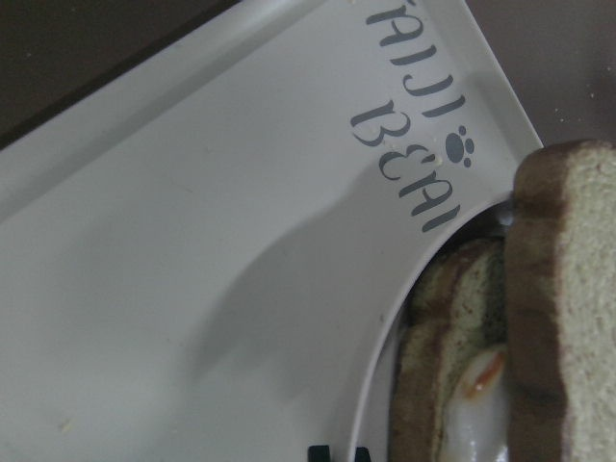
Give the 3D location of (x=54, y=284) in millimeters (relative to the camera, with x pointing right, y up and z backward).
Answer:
(-83, -17, -146)

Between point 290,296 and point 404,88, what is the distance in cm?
11.2

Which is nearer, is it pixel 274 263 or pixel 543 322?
pixel 543 322

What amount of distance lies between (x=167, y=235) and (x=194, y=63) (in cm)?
6.5

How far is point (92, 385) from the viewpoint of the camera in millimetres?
151

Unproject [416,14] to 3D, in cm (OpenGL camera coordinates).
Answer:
(5.2, 10.6, -21.6)

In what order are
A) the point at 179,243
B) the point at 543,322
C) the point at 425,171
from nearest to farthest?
the point at 543,322 < the point at 179,243 < the point at 425,171

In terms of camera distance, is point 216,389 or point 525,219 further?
point 216,389

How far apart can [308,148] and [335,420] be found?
0.12 m

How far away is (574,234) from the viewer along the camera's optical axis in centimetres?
14.0

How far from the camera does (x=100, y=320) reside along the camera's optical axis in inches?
5.99

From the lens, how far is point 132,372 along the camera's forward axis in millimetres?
156

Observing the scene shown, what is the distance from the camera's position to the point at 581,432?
132 mm

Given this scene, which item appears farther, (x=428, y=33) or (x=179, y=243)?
(x=428, y=33)

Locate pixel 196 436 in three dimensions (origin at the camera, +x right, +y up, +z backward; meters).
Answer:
(-0.041, -0.075, -0.165)

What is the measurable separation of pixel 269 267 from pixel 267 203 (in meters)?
0.03

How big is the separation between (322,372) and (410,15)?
171 millimetres

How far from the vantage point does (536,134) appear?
0.805ft

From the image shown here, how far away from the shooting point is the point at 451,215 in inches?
8.75

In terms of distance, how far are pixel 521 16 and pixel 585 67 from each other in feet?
0.20

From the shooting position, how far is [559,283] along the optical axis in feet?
0.44

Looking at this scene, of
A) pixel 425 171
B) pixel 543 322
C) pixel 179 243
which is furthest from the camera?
pixel 425 171

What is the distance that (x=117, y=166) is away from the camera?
0.510 feet
